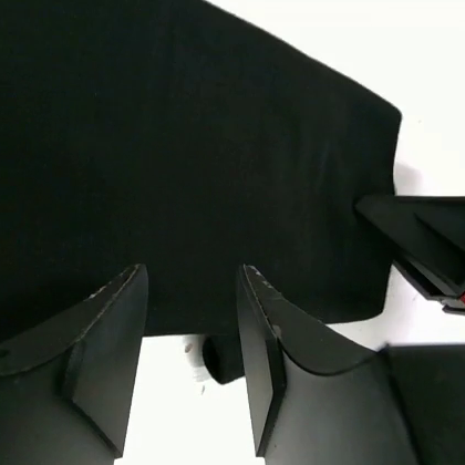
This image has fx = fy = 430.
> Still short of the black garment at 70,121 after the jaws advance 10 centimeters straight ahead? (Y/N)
N.
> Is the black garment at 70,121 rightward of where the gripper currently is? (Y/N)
N.
